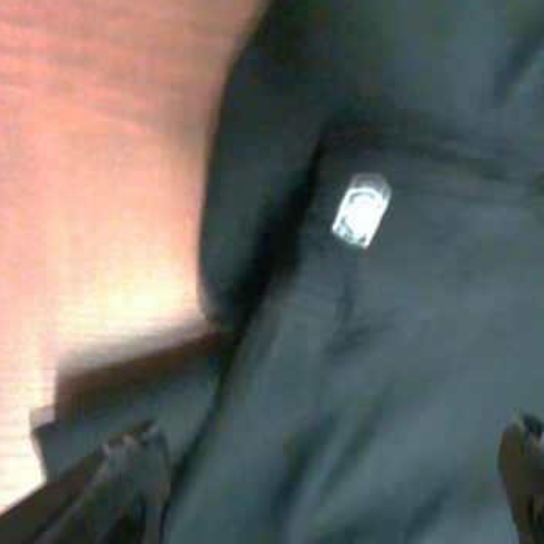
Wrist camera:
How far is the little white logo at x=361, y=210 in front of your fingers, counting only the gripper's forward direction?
Only counting the approach direction, the little white logo at x=361, y=210 is forward of the fingertip plane by 158 mm.

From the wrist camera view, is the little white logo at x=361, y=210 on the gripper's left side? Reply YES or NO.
NO

